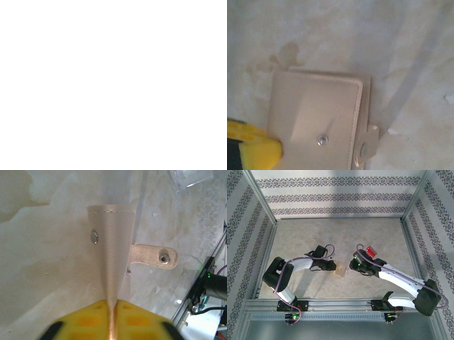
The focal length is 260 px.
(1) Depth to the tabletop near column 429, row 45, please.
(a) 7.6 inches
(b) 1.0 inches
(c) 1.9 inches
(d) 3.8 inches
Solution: (a)
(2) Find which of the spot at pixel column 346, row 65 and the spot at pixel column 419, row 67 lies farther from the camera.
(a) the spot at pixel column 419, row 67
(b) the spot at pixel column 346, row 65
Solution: (b)
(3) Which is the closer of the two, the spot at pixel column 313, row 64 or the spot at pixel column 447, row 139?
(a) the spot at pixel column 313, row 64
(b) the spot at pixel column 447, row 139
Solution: (b)
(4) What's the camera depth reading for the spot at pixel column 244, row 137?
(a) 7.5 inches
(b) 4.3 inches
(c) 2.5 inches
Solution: (a)
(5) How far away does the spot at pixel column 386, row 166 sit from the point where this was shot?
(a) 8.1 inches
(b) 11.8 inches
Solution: (a)
